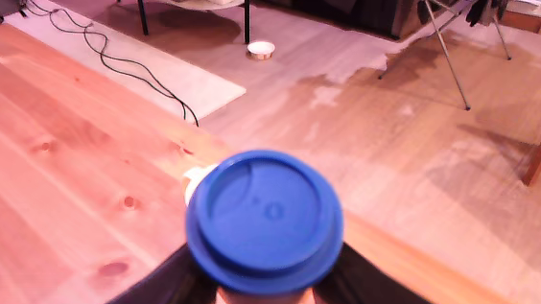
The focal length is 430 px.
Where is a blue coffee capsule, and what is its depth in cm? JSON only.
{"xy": [264, 221], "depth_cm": 9.2}
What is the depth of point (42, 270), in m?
0.395
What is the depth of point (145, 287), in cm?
8.9
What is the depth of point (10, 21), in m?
2.667
